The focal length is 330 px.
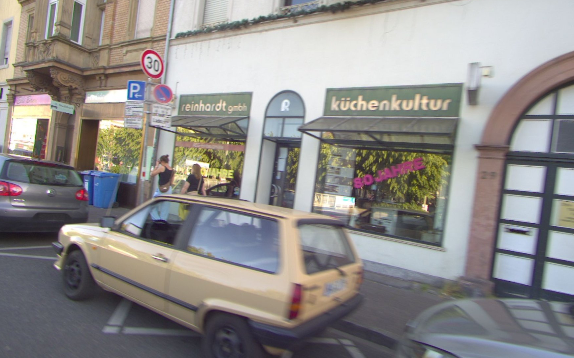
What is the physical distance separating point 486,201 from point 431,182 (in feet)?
19.4

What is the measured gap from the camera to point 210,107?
29.5 ft

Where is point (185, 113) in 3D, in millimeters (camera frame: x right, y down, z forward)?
(-2881, -1808, 9454)

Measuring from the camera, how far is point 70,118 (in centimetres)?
1366

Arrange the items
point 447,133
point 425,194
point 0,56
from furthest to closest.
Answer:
point 0,56 → point 425,194 → point 447,133

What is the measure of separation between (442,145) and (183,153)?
284 inches

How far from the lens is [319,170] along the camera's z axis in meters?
7.21

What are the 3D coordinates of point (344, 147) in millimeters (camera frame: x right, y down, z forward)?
(1275, -666, 7219)

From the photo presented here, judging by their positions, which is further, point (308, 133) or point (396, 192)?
point (396, 192)

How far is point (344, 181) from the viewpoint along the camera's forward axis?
23.6 ft

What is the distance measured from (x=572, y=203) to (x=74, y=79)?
14682 mm

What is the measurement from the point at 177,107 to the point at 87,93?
502 centimetres

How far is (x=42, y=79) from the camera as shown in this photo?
13018 mm

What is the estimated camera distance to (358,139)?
7235mm

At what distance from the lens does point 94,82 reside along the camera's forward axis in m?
12.3

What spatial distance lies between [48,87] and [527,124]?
15742mm

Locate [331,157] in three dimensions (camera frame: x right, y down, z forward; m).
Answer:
(0.97, -0.45, 7.16)

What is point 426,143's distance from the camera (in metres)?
5.97

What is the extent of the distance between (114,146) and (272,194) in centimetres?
729

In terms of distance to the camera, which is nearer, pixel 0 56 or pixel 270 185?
pixel 270 185

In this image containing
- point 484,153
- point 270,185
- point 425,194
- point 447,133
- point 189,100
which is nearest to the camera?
point 447,133

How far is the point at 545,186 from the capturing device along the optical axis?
5124 mm

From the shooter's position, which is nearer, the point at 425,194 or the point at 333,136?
the point at 333,136
